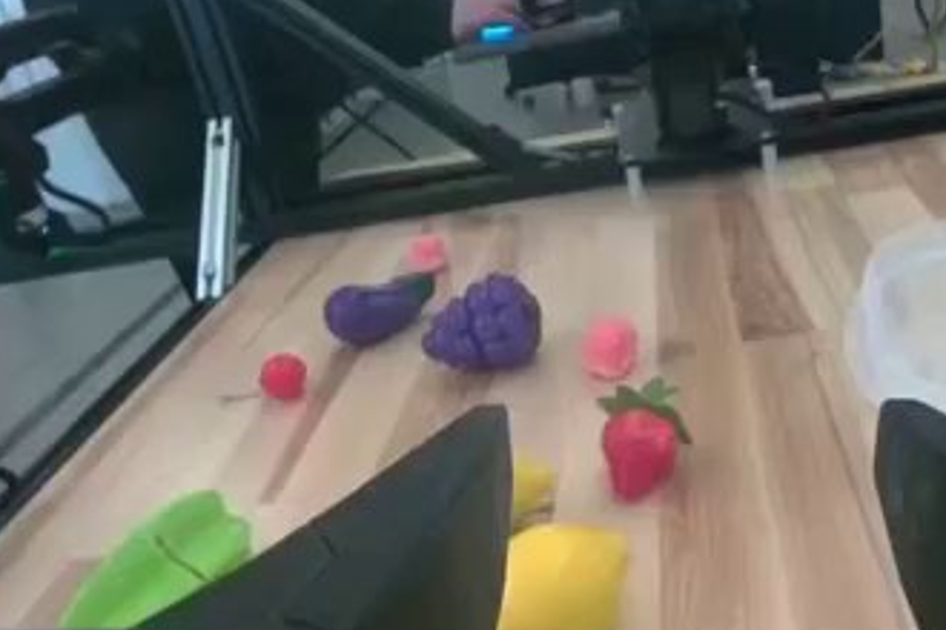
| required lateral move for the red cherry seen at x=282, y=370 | left |
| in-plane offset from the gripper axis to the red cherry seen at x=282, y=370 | 190 millimetres to the left; 172 millimetres down |
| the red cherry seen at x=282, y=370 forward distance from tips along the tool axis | 365 millimetres |
